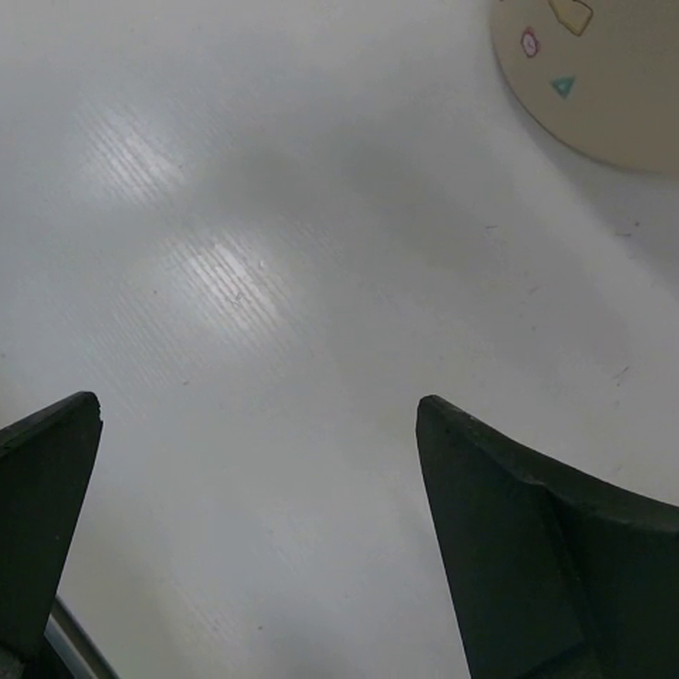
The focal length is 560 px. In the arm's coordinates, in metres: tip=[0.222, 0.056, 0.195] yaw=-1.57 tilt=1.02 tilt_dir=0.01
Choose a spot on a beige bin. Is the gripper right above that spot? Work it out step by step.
Beige bin: pixel (614, 74)
Where the gripper would land: (276, 413)
Gap right in the picture ≈ 0.168 m
Gap up in the picture ≈ 0.165 m
Picture right, in the arm's axes = (cos(yaw), sin(yaw)) = (cos(-1.57), sin(-1.57)) = (0.001, -1.000)
Picture up, in the arm's axes = (-sin(yaw), cos(yaw)) = (1.000, 0.001)
Move = gap right × picture right + gap up × picture up = 0.168 × (0.001, -1.000) + 0.165 × (1.000, 0.001) = (0.165, -0.168) m
Goal = tip + move = (0.222, 0.056) + (0.165, -0.168) = (0.387, -0.112) m
Distance to move = √(0.165² + (-0.168)²) = 0.235 m
Lined up (within 0.02 m)? 0.235 ≥ 0.02, so no
